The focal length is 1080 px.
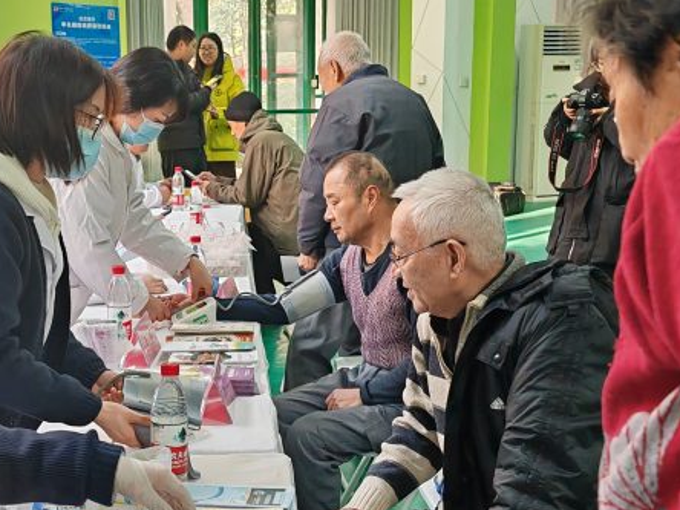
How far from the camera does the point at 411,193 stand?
89.2 inches

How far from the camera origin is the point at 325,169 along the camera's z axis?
438 centimetres

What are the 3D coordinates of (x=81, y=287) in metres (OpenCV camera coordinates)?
(-0.80, 0.10, 3.27)

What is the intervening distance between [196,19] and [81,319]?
657 centimetres

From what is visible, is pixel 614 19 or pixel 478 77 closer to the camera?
pixel 614 19

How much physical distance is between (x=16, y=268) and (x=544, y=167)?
28.5ft

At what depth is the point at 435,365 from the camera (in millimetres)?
2280

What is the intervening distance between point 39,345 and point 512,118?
803 cm

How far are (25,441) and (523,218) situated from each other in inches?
317

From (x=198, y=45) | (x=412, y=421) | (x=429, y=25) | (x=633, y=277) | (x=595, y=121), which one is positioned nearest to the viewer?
(x=633, y=277)

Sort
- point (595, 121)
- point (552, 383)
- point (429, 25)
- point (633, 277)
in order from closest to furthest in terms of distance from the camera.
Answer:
point (633, 277) < point (552, 383) < point (595, 121) < point (429, 25)

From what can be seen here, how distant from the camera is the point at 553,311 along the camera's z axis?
6.33 feet

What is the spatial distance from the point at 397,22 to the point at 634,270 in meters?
10.8

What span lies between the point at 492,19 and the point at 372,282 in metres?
6.38

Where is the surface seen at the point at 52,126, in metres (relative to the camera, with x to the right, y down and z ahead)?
(-0.56, -0.25, 2.07)

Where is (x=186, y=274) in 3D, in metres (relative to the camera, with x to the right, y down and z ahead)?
(-0.51, 0.07, 3.54)

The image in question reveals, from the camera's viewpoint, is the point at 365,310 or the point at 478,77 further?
the point at 478,77

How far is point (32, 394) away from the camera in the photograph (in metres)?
1.91

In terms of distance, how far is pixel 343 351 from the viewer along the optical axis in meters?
3.83

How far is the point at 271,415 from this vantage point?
7.70 feet

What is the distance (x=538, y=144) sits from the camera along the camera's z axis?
9998 millimetres

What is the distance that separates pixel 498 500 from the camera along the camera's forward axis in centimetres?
184

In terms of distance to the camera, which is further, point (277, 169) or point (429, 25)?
point (429, 25)
